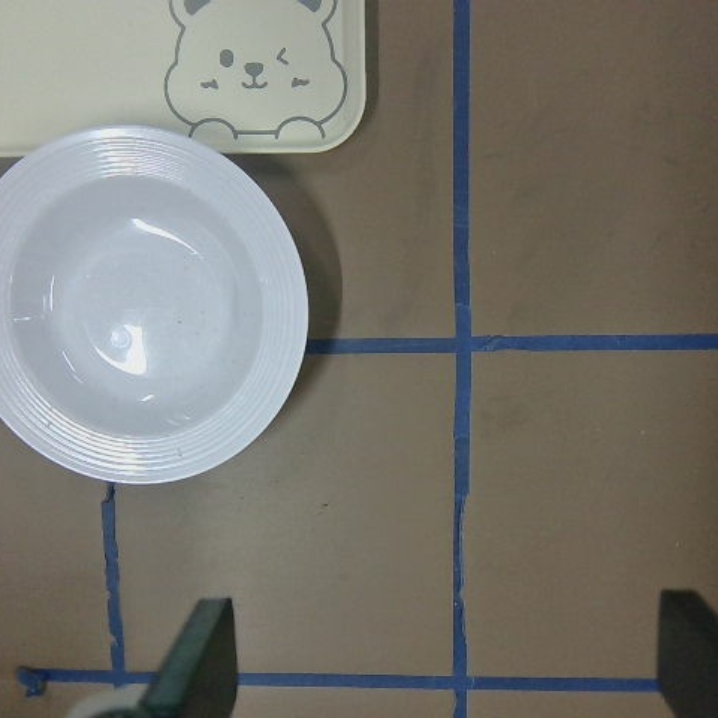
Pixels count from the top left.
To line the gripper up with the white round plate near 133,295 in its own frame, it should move 18.3 centimetres to the left and 7.2 centimetres up.
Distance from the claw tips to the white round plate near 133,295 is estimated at 36.3 centimetres.
